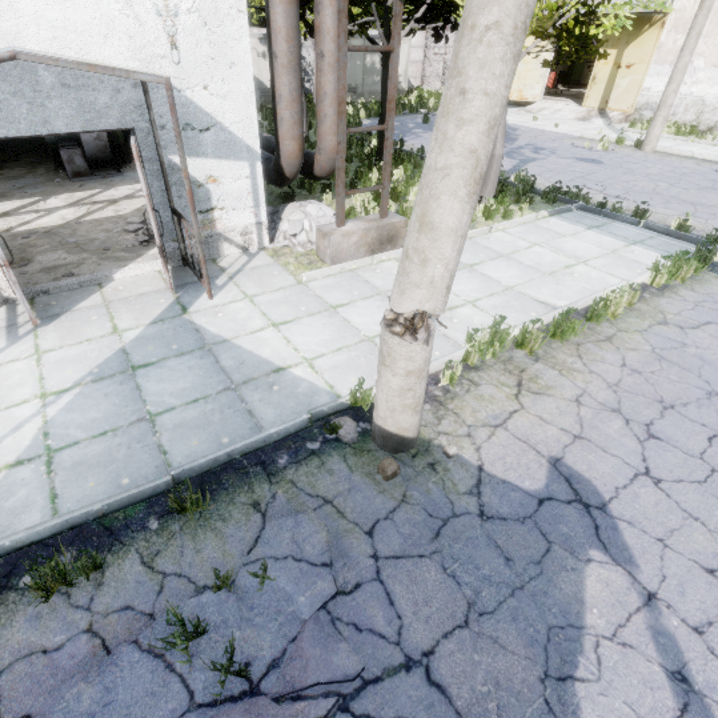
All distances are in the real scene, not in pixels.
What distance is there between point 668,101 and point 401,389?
18486 mm

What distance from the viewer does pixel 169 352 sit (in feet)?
18.6

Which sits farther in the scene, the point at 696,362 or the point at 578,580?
the point at 696,362

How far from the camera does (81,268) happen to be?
24.2 ft

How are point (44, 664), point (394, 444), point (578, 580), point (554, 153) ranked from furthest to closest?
point (554, 153) → point (394, 444) → point (578, 580) → point (44, 664)

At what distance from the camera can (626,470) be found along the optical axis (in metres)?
4.39

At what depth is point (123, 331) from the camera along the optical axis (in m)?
6.04

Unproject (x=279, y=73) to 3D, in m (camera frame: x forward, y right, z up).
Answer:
(7.60, -1.45, 5.11)

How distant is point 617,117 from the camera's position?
2222cm

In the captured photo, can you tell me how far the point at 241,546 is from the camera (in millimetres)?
3557

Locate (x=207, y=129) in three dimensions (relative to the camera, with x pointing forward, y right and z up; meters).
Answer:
(6.92, -2.52, 3.77)

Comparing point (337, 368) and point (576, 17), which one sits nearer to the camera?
point (337, 368)

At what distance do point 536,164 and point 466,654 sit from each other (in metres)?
15.6

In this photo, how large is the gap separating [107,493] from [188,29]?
254 inches

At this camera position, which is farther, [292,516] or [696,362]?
[696,362]

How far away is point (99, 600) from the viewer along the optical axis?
3.16 meters

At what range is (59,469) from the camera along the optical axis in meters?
4.08

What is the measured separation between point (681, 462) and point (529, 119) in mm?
23681

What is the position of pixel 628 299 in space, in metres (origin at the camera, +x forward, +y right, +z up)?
(7.07, 4.31, 0.96)

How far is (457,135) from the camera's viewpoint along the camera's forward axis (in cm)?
285

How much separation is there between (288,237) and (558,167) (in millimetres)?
10773

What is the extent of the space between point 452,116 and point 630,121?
23369 mm

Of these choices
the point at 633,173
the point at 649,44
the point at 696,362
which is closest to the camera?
the point at 696,362
